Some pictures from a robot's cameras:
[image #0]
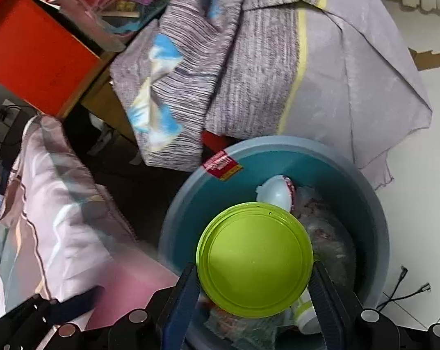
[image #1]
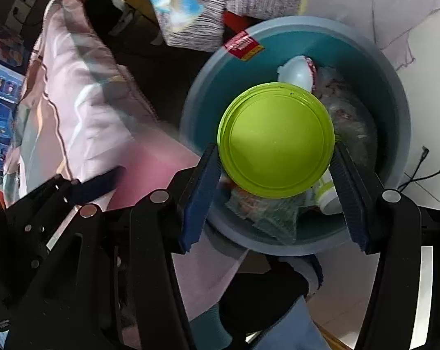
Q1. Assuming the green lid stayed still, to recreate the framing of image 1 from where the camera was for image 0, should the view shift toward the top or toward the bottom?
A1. toward the bottom

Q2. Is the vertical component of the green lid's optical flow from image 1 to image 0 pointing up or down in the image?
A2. down

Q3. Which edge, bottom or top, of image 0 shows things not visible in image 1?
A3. top

